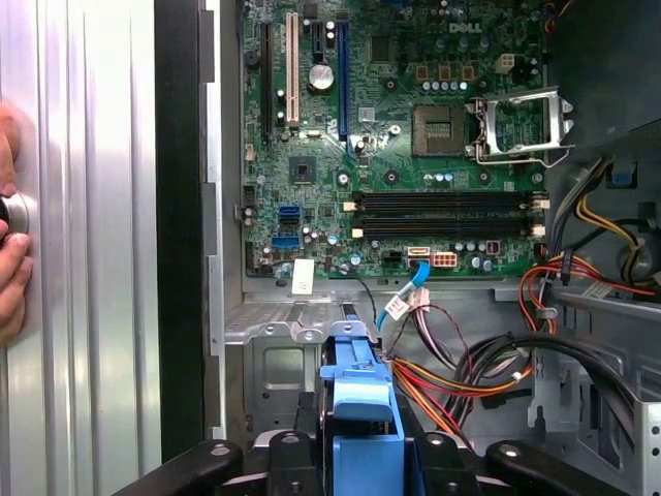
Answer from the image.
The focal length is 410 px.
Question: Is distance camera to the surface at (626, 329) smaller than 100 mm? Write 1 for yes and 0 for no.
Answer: 0

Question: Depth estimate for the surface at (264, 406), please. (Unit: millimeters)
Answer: 343 mm

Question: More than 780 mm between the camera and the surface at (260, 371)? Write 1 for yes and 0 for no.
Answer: 0

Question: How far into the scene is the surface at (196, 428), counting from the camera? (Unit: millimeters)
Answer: 174 mm

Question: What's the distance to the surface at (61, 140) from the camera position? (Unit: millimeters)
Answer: 343 mm

